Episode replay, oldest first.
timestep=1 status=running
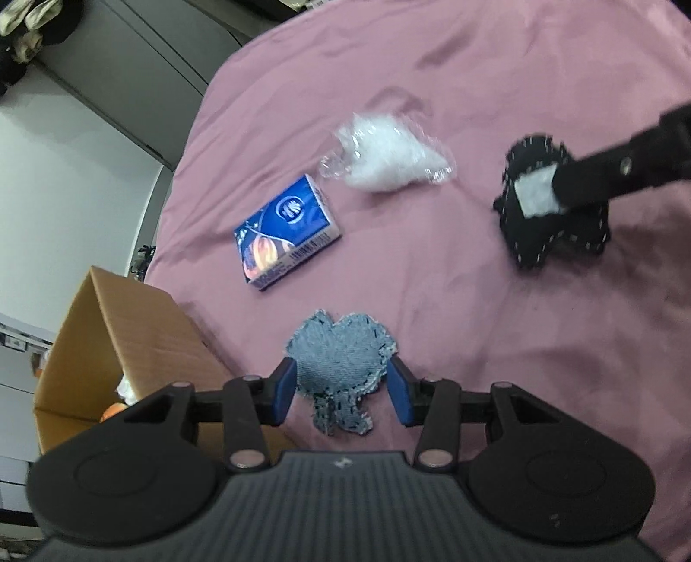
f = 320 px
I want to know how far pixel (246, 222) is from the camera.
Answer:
approximately 9.2 inches
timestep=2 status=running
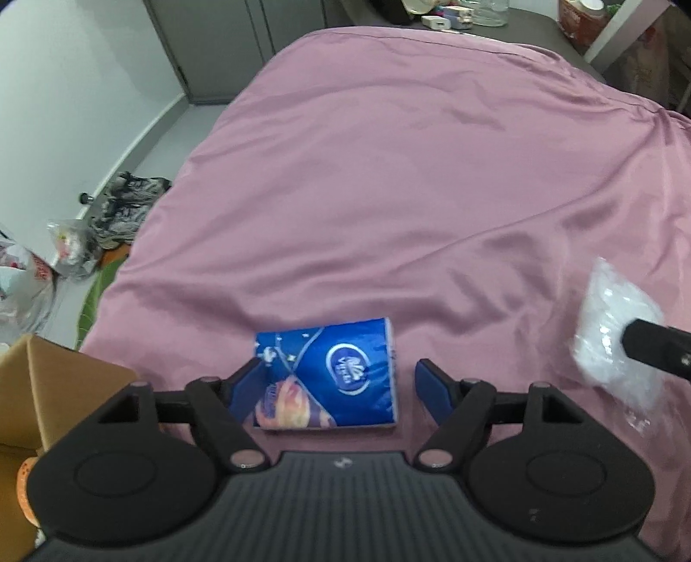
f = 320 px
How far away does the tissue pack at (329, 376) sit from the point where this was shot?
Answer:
approximately 5.8 inches
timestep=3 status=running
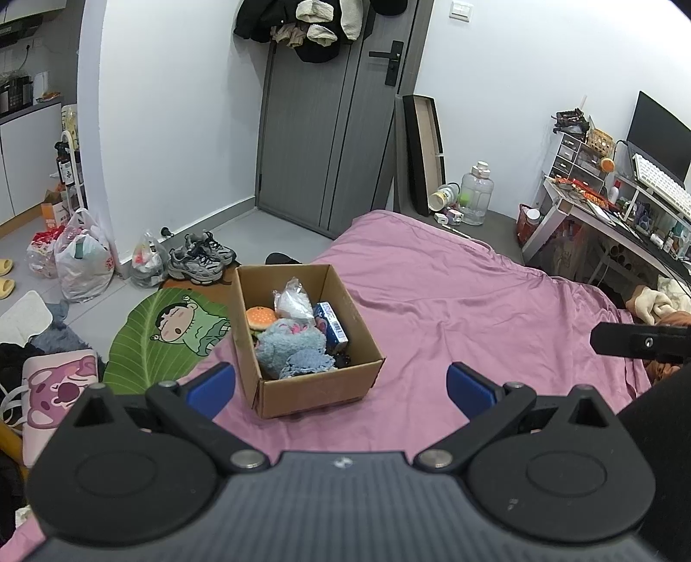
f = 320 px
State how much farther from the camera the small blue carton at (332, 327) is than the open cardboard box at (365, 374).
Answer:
approximately 3.2 inches
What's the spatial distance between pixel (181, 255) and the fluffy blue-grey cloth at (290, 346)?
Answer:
approximately 40.3 inches
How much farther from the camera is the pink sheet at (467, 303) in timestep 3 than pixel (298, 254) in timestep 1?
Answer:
17.0 inches
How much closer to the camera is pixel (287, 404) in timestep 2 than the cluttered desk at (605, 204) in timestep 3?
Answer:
25.7 inches
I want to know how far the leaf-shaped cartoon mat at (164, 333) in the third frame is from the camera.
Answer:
approximately 40.0 inches
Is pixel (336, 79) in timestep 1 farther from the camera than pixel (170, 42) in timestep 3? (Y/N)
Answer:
N
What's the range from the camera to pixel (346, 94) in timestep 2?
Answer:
approximately 10.0 inches
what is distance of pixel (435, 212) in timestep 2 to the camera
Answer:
approximately 7.7 inches
